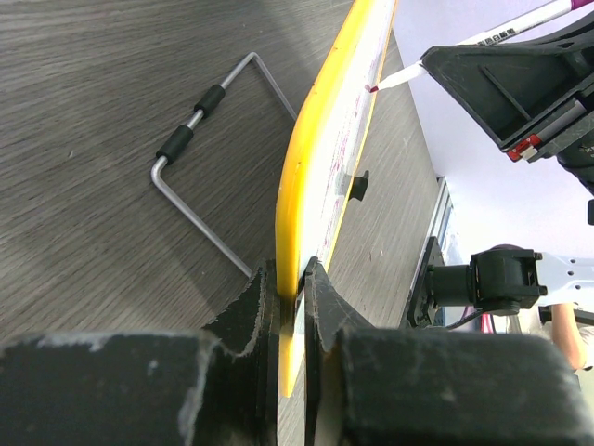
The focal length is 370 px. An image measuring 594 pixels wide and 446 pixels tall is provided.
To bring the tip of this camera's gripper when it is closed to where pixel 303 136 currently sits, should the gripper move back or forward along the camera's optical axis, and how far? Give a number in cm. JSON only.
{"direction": "back", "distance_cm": 6.7}

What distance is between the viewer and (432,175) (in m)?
0.718

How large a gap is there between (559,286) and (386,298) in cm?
22.2

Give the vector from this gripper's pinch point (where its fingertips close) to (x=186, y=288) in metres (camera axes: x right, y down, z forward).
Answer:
(-0.061, 0.018, 0.061)

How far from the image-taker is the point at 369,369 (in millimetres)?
32

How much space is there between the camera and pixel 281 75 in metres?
0.323

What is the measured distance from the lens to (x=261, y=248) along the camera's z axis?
0.270 meters

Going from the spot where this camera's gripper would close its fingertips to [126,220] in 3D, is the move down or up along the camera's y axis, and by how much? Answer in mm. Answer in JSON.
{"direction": "up", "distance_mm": 20}

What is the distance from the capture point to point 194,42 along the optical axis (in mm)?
242

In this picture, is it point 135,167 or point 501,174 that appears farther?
point 501,174

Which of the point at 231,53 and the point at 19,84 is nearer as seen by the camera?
the point at 19,84

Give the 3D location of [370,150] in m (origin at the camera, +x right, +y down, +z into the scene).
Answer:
(0.094, -0.096, 0.469)

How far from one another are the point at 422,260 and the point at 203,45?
1.513 feet

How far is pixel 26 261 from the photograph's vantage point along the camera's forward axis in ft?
0.488

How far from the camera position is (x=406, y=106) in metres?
0.635

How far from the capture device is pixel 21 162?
6.00 inches

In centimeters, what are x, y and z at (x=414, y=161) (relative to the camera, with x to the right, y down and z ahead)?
(20.1, -11.0, 62.7)

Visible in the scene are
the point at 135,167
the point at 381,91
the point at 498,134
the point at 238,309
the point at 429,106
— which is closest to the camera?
the point at 238,309

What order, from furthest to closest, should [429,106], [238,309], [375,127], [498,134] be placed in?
[429,106] → [375,127] → [498,134] → [238,309]

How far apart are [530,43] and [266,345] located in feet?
0.900

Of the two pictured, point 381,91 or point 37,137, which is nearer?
point 37,137

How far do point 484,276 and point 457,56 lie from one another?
35.1cm

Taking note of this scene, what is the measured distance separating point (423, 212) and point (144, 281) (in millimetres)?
537

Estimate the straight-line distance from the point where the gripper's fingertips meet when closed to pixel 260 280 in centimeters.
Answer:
3.3

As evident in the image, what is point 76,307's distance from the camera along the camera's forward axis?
16.2cm

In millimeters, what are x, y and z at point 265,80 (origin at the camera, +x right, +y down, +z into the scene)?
(-27, -120, 303)

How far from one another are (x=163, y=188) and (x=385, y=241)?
12.96 inches
